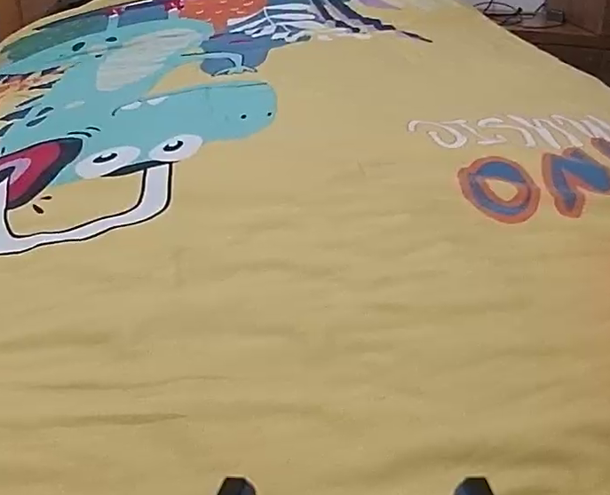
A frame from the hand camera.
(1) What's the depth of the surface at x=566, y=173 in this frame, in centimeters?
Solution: About 53.1 centimeters.
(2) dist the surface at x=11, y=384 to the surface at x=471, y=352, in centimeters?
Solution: Estimated: 34.0 centimeters.
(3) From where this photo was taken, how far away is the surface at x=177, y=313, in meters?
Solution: The surface at x=177, y=313 sits about 0.408 meters away.
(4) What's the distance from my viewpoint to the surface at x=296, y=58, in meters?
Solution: 0.973 meters, roughly.
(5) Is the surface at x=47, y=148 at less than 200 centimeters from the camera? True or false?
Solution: True.
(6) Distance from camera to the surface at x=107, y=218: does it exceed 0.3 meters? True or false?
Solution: True.
